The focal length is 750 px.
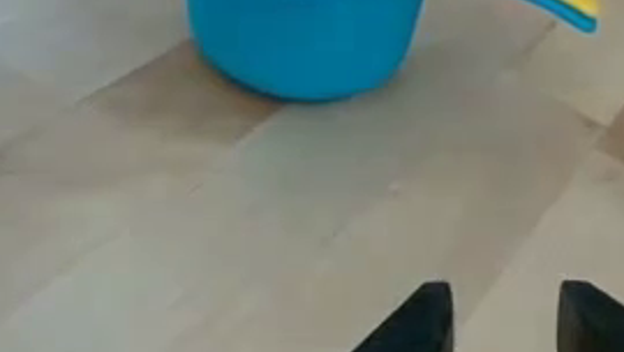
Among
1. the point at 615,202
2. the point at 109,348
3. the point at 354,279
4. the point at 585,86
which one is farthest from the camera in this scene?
the point at 585,86

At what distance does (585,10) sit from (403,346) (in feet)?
0.632

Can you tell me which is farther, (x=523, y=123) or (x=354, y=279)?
(x=523, y=123)

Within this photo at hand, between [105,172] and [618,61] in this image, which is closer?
[105,172]

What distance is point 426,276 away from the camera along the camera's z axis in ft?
0.722

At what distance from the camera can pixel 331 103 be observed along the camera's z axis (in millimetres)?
270

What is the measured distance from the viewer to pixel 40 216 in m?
0.223

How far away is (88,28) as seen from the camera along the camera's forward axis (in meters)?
0.284

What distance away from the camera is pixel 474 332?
0.680ft

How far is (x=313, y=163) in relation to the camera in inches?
9.78

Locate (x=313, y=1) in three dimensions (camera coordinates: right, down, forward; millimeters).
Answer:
(1, -53, 229)

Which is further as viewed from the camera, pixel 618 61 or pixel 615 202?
pixel 618 61

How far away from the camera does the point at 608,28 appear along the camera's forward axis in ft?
1.064

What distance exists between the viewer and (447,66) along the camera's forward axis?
29.3 centimetres

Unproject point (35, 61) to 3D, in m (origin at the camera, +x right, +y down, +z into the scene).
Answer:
(-0.091, -0.039, 0.269)

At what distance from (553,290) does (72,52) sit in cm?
18.1

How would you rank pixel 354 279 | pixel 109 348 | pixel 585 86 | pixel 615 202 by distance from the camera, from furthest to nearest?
pixel 585 86 > pixel 615 202 > pixel 354 279 > pixel 109 348

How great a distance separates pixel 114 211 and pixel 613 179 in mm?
167

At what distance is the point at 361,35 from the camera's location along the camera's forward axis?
0.799 ft

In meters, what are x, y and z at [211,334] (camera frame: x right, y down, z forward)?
(-0.025, 0.041, 0.201)

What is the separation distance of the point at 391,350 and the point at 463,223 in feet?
0.525

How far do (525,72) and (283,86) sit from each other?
0.102 meters

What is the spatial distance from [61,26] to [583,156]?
19.4 cm
